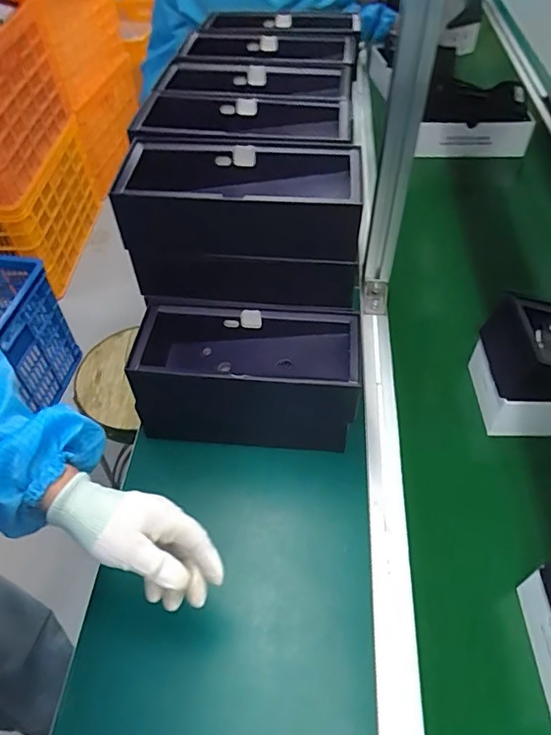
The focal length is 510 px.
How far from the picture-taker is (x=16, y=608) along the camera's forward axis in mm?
754

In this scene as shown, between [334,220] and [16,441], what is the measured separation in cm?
35.2

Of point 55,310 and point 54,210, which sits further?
point 54,210

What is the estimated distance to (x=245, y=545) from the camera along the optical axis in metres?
0.571

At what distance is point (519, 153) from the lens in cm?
107.5

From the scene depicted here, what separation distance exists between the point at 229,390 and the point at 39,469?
213 millimetres

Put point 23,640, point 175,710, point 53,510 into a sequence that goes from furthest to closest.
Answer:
1. point 23,640
2. point 175,710
3. point 53,510

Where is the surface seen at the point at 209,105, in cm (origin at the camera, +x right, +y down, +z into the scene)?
(-8.4, -33.3, 65.0)

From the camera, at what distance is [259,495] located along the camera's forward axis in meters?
0.616

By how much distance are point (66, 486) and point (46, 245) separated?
1581 mm

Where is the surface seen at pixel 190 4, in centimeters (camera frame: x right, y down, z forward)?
(-18.6, -79.5, 112.1)

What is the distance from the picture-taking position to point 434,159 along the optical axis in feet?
3.597

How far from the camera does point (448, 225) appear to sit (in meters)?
1.176

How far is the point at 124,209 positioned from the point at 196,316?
0.492 ft

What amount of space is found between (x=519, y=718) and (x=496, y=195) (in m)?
0.967

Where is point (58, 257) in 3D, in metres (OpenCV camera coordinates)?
(-0.791, -0.402, 1.869)

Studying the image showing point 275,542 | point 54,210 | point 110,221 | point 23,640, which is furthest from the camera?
point 110,221

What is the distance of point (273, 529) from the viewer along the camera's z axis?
587mm

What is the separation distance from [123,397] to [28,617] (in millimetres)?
427

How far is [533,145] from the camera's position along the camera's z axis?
3.460 feet

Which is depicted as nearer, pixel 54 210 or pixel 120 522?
pixel 120 522

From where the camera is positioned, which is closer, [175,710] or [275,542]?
[175,710]

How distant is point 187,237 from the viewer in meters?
0.546
